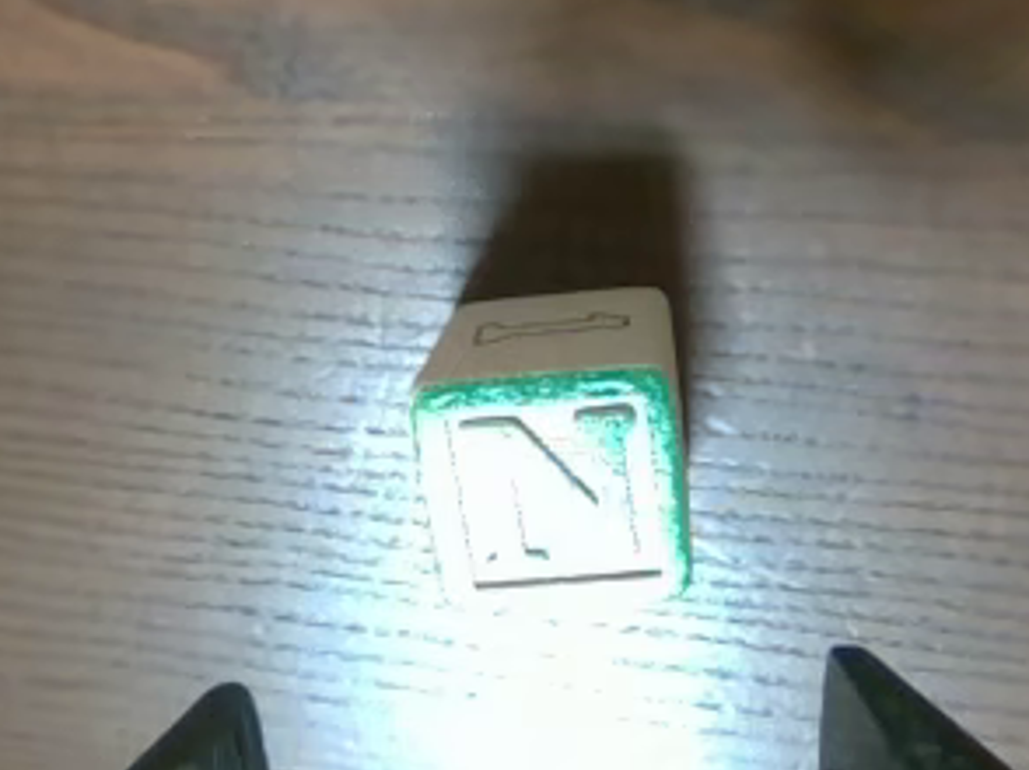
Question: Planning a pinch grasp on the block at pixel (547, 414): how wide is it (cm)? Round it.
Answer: approximately 3 cm

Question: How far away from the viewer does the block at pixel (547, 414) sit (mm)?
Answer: approximately 127 mm

